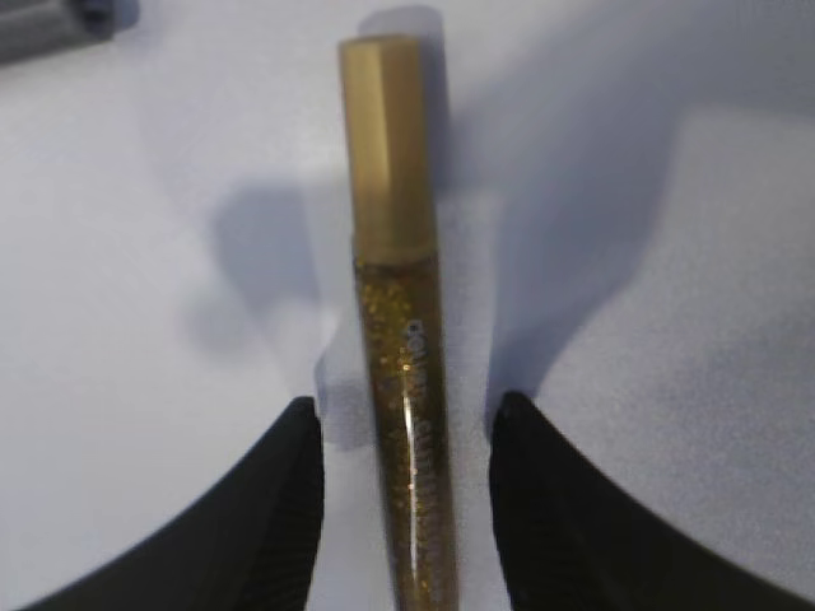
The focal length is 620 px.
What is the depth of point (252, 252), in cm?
11.3
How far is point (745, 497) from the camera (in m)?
0.122
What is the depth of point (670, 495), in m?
0.124
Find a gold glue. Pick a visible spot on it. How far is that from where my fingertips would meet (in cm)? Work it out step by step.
Where the fingertips would meet: pixel (404, 413), depth ≈ 12.1 cm
Gold glue: pixel (396, 229), depth ≈ 9.3 cm
Forward = object depth − fingertip depth = 9.3 − 12.1 = -2.8 cm
Right of the fingertips ≈ -0.1 cm
Down from the fingertips ≈ -3.3 cm
Straight-line distance = √(forward² + right² + down²) = √((-2.8)² + (-0.1)² + (-3.3)²) = 4.3 cm
